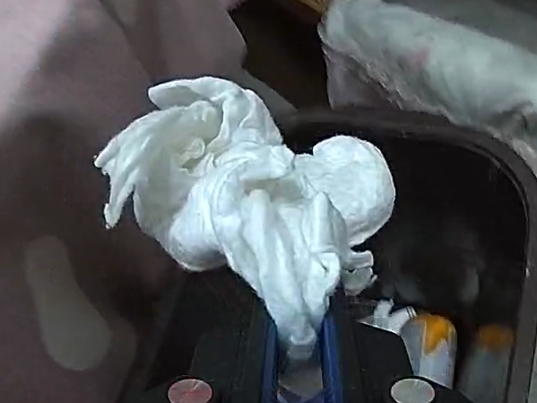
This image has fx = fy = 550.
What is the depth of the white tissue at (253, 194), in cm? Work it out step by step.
Physical span ≈ 6.6 cm
Edge pixels: (143, 116), (371, 279)
Apparent span = sqrt((371 - 143)^2 + (279 - 116)^2) = 280 px
Distance from the camera = focal length * physical span / apparent span = 550 * 6.6 / 280 = 13.0 cm
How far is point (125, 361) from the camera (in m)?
0.274
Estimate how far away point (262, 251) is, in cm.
11.3
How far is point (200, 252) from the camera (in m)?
0.128
